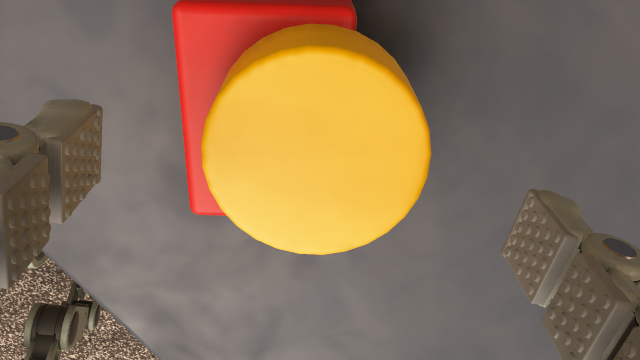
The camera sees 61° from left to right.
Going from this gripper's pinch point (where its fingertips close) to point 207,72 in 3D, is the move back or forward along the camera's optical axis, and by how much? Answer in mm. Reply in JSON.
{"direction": "forward", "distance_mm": 30}

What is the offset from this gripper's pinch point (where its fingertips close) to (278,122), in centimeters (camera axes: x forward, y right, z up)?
(0.6, -1.1, 1.8)

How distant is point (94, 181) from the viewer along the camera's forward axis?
14.3cm

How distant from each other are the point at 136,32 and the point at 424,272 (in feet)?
0.538

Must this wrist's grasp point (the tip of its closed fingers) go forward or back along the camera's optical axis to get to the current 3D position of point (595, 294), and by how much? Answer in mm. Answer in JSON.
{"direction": "back", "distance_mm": 34}

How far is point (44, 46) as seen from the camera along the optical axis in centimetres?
20.5

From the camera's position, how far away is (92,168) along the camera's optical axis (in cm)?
14.0

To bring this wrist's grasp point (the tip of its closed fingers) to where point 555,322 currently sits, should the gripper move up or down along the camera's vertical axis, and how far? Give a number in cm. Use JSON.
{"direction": "down", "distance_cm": 3.3}

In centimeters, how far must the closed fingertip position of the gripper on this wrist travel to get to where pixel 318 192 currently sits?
1.8

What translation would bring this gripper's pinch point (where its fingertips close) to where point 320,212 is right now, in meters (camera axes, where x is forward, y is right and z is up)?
(0.021, 0.001, -0.009)

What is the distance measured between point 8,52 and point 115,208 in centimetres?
7.5

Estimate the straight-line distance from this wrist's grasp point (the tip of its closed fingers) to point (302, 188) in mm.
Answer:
17

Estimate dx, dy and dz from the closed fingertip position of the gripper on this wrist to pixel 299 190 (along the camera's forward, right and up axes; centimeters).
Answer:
(1.7, -0.5, -0.2)

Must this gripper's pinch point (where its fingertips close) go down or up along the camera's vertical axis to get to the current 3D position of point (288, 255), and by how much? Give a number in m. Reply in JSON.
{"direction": "down", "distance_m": 0.034}

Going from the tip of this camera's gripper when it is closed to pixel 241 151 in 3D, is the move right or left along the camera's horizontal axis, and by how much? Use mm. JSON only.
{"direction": "left", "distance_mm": 22}

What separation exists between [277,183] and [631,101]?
0.152 m

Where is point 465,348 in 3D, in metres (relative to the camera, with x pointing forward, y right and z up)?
(0.279, 0.075, -0.087)

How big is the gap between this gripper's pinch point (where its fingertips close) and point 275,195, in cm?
2.2

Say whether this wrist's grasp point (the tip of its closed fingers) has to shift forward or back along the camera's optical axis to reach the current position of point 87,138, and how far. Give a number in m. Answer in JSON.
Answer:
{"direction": "back", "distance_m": 0.018}

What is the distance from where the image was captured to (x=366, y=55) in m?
0.149
